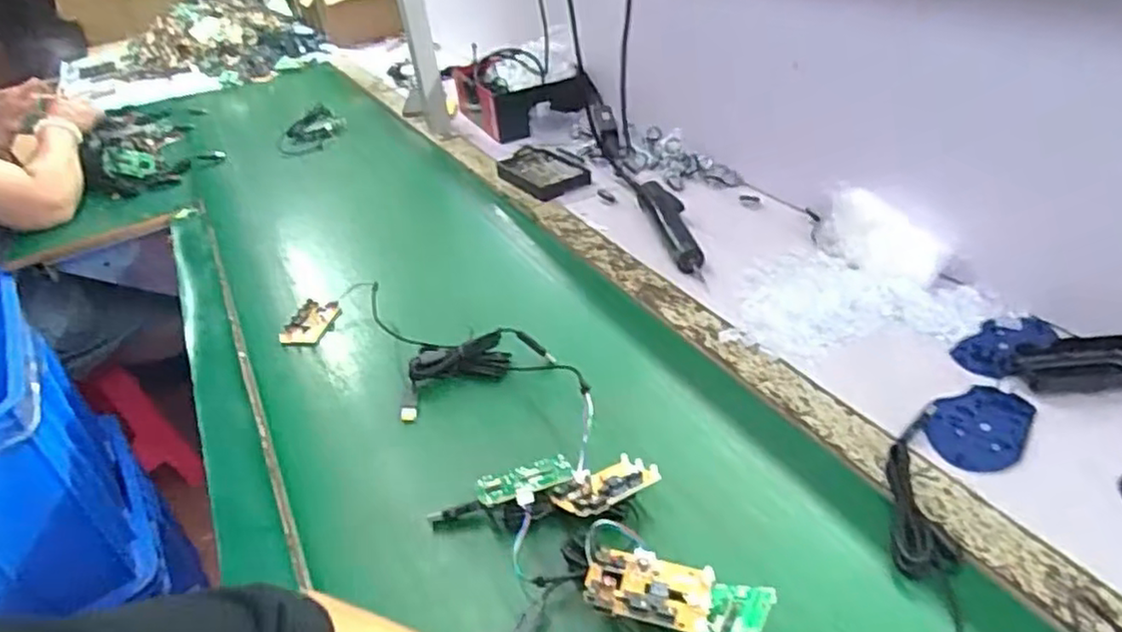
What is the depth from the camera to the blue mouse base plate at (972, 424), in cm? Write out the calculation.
Edge pixels: (922, 428), (1031, 428)
True size parallel to the image plane ~ 9.0 cm
Apparent size = 1031 - 922 = 109 px
Focal length ~ 680 px
Depth = focal length * true size / apparent size = 680 * 9.0 / 109 = 56.1 cm
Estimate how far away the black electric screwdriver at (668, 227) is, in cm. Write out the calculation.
Edge pixels: (647, 181), (699, 270)
True size parallel to the image plane ~ 13.1 cm
Apparent size = sqrt((699 - 647)**2 + (270 - 181)**2) = 103 px
Depth = focal length * true size / apparent size = 680 * 13.1 / 103 = 86.5 cm
